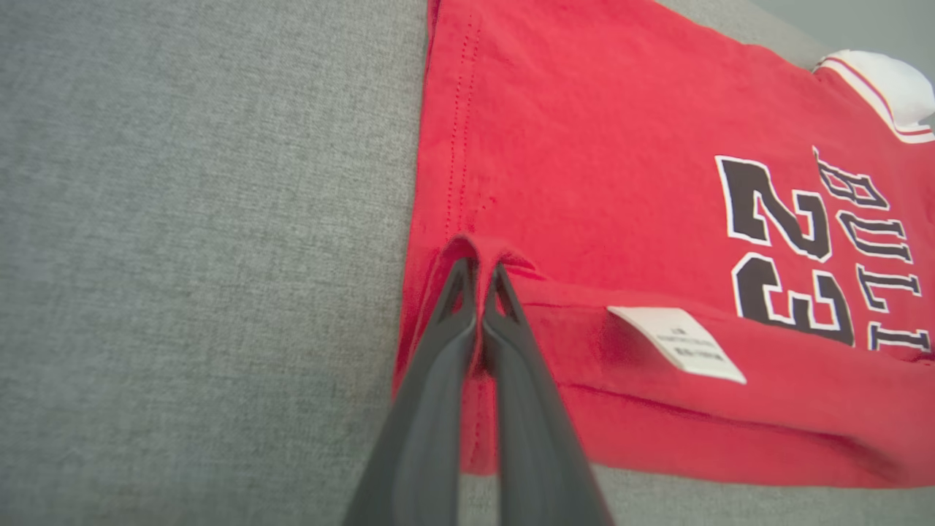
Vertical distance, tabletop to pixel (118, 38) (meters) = 0.000
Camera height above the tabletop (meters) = 0.114
